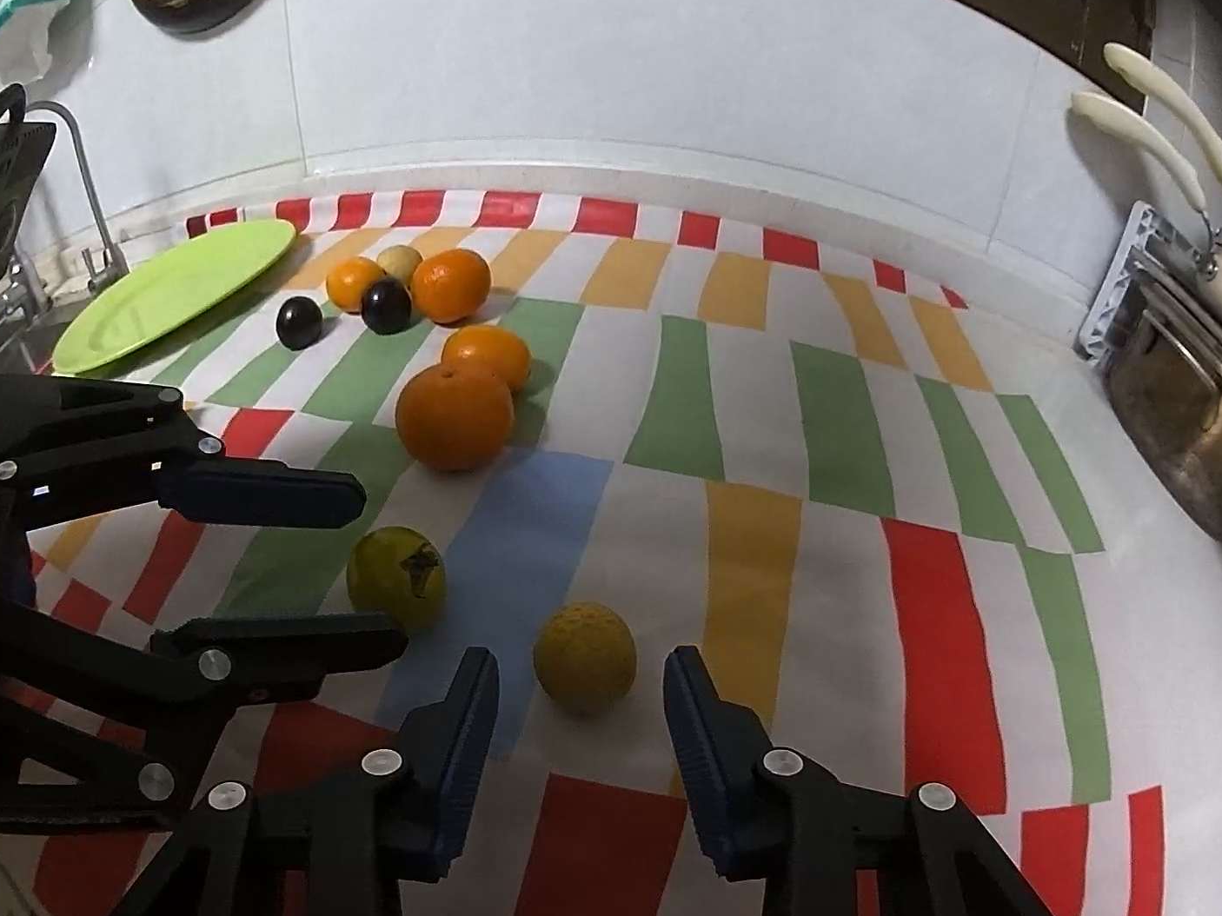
estimated width of the bumpy yellow fruit at x=584, y=659 (inches): 1.0
which nearer the lime-green plate at x=178, y=289 or the green fruit at x=397, y=580: green fruit
